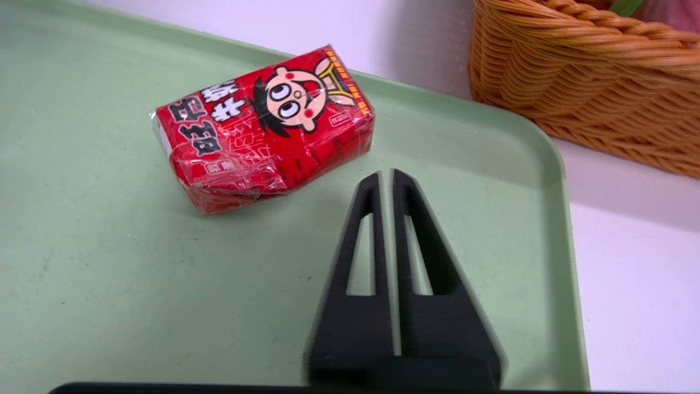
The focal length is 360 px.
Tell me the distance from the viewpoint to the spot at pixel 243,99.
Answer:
~157 mm
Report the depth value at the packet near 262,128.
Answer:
~157 mm
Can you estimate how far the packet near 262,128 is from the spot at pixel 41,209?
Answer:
~102 mm
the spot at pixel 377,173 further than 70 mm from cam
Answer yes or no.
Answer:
yes
